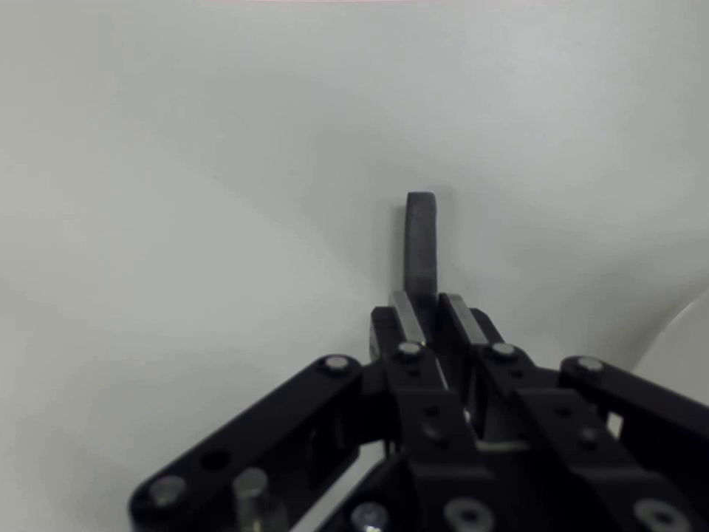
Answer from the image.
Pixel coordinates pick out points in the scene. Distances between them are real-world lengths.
* **distance between the point at (x=266, y=344) and the point at (x=371, y=302):** 0.04 metres.
* **the point at (x=611, y=180) camera distance:** 0.19 metres.
* **estimated depth of the point at (x=266, y=344):** 0.18 metres.
* **the point at (x=651, y=230) depth from viewpoint:** 0.19 metres.
* **depth to the point at (x=100, y=167):** 0.18 metres.
* **range to the point at (x=356, y=269):** 0.18 metres.
* **the point at (x=356, y=269) → the point at (x=651, y=230) length:** 0.11 metres.
* **sensor-to-point at (x=353, y=350) distance:** 0.18 metres.
